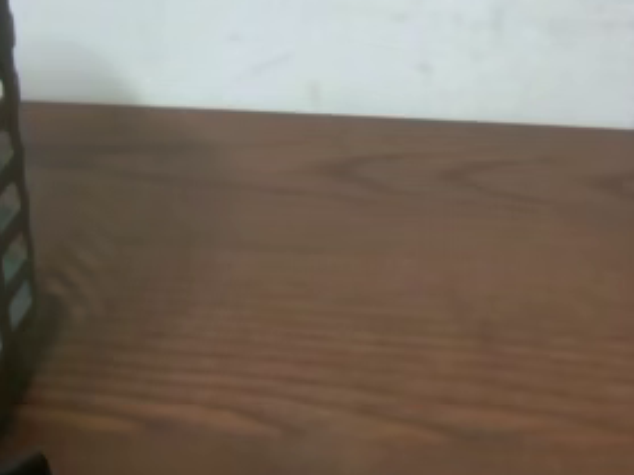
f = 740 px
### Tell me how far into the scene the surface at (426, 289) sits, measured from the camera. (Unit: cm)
around 41.2 cm

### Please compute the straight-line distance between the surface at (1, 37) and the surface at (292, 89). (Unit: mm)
around 352 mm

